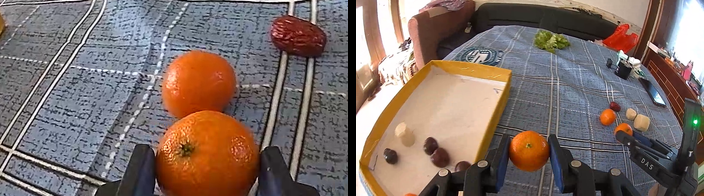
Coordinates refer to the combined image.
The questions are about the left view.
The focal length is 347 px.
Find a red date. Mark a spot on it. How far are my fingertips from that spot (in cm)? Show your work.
Where the fingertips would meet: pixel (206, 160), depth ≈ 12.9 cm
Red date: pixel (298, 35), depth ≈ 17.3 cm
Ahead = object depth - fingertip depth = 17.3 - 12.9 = 4.4 cm
Right of the fingertips ≈ 4.7 cm
Down from the fingertips ≈ -5.2 cm
Total distance = √(ahead² + right² + down²) = √(4.4² + 4.7² + (-5.2)²) = 8.3 cm
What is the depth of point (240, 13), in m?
0.215
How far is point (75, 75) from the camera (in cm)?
21.1
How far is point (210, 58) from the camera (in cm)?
15.5
